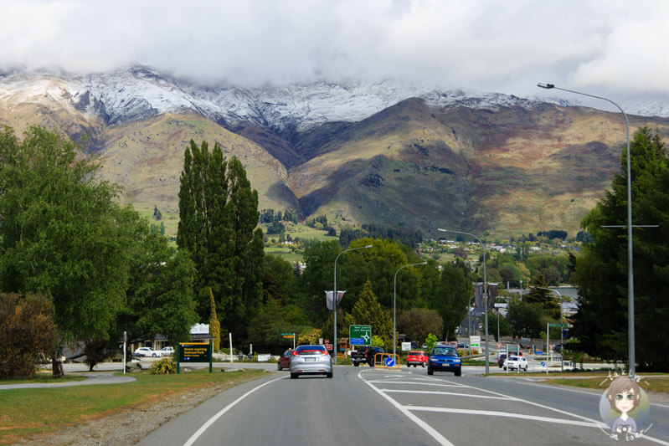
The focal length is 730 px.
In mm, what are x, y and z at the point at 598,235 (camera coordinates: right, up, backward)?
(18494, -881, -51000)

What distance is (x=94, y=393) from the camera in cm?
2302

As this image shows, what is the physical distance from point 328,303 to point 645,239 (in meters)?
27.7

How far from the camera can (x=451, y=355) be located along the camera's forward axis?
41188mm

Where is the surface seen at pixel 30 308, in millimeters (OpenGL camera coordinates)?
(-13053, -3668, -31234)

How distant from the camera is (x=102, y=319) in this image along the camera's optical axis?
120 ft

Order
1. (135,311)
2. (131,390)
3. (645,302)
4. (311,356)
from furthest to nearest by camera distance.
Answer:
(135,311) → (645,302) → (311,356) → (131,390)

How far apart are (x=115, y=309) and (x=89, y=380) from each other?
504 centimetres

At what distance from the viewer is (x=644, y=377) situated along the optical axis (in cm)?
3228

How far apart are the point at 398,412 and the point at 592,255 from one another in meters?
40.5

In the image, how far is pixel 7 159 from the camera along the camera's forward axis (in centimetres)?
3769

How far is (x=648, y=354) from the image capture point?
140ft

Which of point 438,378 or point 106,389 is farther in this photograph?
point 438,378

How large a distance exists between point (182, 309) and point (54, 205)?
2392cm

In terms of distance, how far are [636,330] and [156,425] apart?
34903 mm

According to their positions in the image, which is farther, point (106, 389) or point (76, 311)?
point (76, 311)

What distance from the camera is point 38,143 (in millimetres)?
38062

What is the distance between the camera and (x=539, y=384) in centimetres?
3225

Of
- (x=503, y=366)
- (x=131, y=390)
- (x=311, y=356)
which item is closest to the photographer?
(x=131, y=390)

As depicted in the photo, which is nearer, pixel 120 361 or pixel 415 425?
pixel 415 425

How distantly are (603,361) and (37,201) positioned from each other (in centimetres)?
4984

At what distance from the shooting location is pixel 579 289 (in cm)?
5884

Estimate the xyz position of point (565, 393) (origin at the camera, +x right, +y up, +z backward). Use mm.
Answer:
(7765, -5739, -24438)
